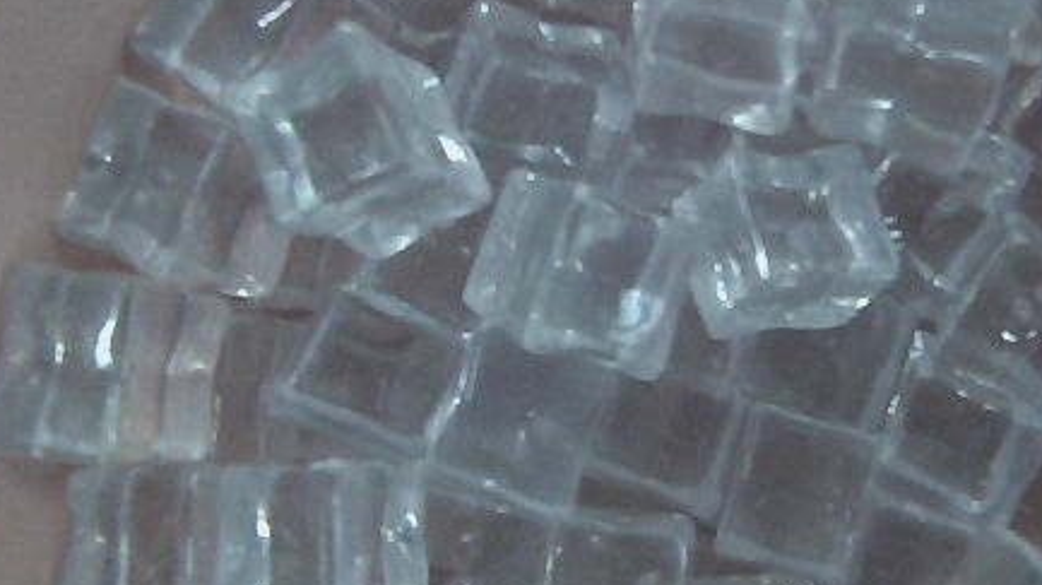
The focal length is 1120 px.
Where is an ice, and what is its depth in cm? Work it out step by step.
Pixel: (795, 251)
Edges: (699, 245), (886, 229)
Apparent size = sqrt((886 - 699)^2 + (245 - 229)^2) = 188 px
Real size: about 2.6 cm
Distance from the camera = focal length * real size / apparent size = 1120 * 2.6 / 188 = 15.5 cm
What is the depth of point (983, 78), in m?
0.15
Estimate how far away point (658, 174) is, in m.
0.16
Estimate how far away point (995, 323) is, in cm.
16.3
